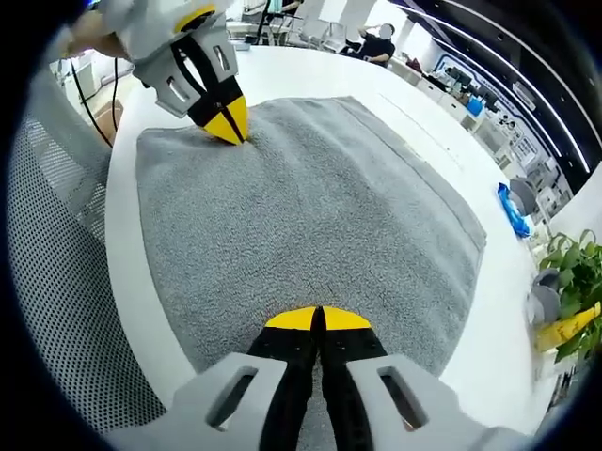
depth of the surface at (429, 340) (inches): 4.8
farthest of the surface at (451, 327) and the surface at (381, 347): surface at (451, 327)
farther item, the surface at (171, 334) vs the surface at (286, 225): surface at (286, 225)
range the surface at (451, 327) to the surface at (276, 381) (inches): 6.8
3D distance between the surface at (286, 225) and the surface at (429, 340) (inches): 6.1
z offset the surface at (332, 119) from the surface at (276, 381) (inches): 8.3
